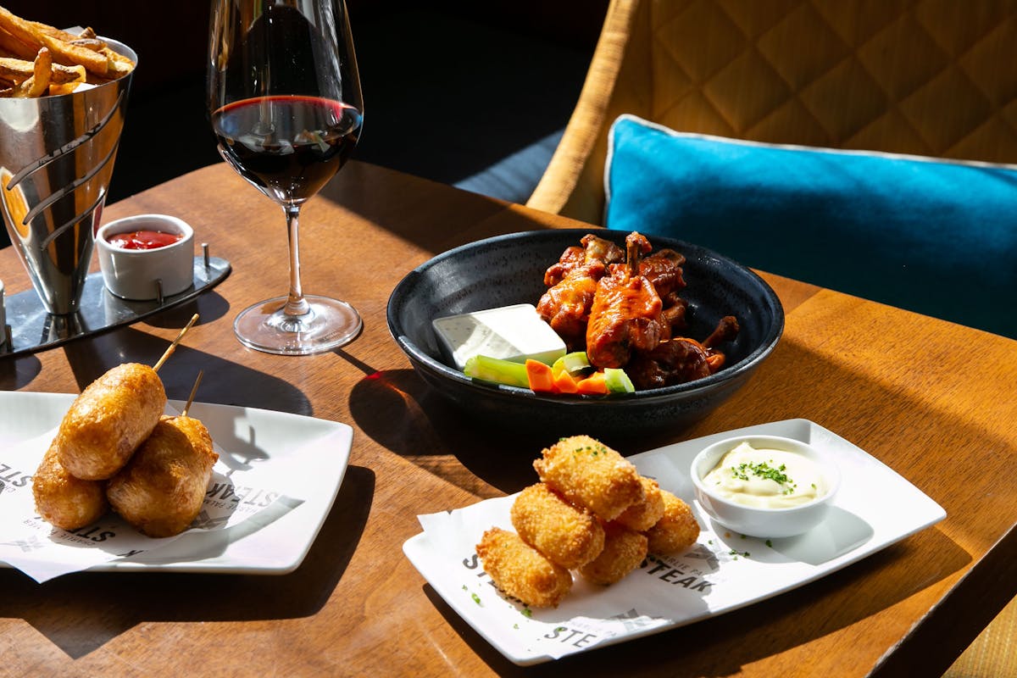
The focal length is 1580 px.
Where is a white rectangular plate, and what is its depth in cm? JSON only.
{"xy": [671, 577], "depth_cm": 79.6}
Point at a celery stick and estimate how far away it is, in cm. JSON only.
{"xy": [497, 371], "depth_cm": 90.6}
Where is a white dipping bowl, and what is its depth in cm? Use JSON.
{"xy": [759, 514], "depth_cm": 80.7}
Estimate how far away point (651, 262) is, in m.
1.017
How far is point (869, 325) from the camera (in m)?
1.079
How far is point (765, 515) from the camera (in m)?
0.807
